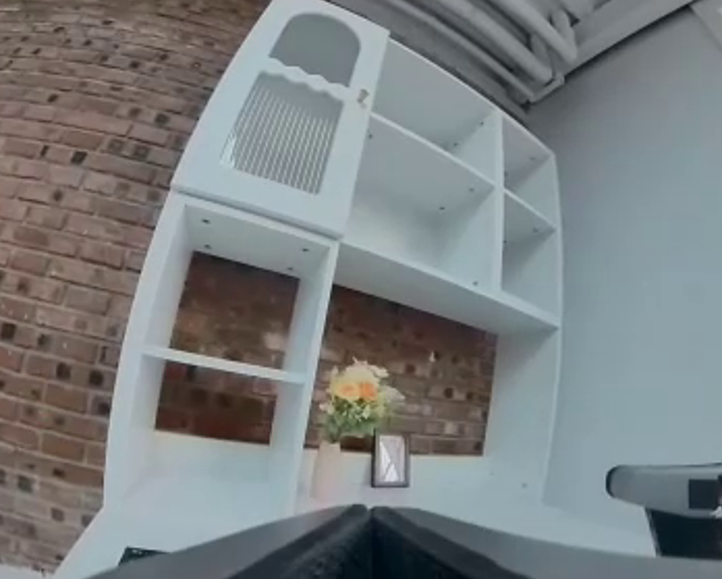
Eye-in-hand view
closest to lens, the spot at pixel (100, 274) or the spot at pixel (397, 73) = the spot at pixel (100, 274)
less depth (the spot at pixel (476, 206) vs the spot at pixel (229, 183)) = the spot at pixel (229, 183)
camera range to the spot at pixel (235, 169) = 497mm
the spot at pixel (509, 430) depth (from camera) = 840mm
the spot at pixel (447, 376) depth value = 987mm
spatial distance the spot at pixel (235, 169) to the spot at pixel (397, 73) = 608mm
